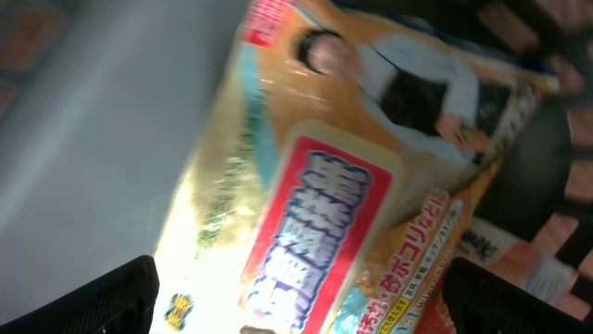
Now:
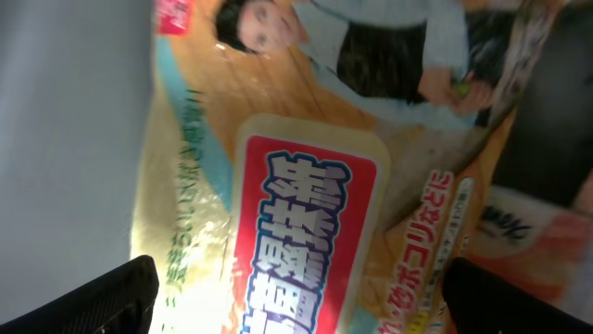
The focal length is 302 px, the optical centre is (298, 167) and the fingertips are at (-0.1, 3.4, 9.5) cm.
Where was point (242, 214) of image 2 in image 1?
[276, 196]
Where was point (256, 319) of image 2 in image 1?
[266, 285]
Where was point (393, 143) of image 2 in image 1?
[409, 163]
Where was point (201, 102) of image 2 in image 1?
[268, 101]
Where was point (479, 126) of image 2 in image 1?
[474, 164]
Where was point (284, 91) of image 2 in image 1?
[335, 107]
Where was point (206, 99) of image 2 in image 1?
[272, 99]
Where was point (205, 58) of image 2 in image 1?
[279, 69]
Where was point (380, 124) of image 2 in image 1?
[402, 147]
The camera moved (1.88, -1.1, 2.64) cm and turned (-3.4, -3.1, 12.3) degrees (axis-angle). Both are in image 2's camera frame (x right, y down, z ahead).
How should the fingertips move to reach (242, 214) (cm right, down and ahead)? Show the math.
In image 1: (276, 196)
Lens distortion: small
Without the rotation = (276, 196) rotated by (3.4, 3.1, -12.3) degrees = (297, 180)
Disparity in x = 297 - 242 = 55 px
Pixels from centre = 297 - 298 = -1 px
Depth = (focal length * move right - pixels from centre * move ahead) / disparity = (302 * 1.88 - (-1) * 2.64) / 55 = (567.76 - (-2.64)) / 55 = 570.4 / 55 = 10.4 cm
Right of the camera = (x - centre x) * depth / focal length = (242 - 298) * 10.4 / 302 = -1.9 cm
Down from the camera = (y - centre y) * depth / focal length = (214 - 167) * 10.4 / 302 = 1.6 cm
From the fingertips = (right, down, depth) - fingertips = (-1.9, 1.6, 10.4) - (-0.1, 3.4, 9.5) = (-1.8, -1.8, 0.9) cm
Would closing now pinch that exact spot? no
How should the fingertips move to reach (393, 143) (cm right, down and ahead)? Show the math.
In image 1: (409, 163)
Lens distortion: small
Without the rotation = (409, 163) rotated by (3.4, 3.1, -12.3) degrees = (423, 119)
Disparity in x = 423 - 393 = 30 px
Pixels from centre = 423 - 298 = 125 px
Depth = (focal length * move right - pixels from centre * move ahead) / disparity = (302 * 1.88 - 125 * 2.64) / 30 = (567.76 - 330) / 30 = 237.76 / 30 = 7.9 cm
Right of the camera = (x - centre x) * depth / focal length = (393 - 298) * 7.9 / 302 = 2.5 cm
Down from the camera = (y - centre y) * depth / focal length = (143 - 167) * 7.9 / 302 = -0.6 cm
From the fingertips = (right, down, depth) - fingertips = (2.5, -0.6, 7.9) - (-0.1, 3.4, 9.5) = (2.6, -4.0, -1.6) cm
Would closing now pinch that exact spot? no
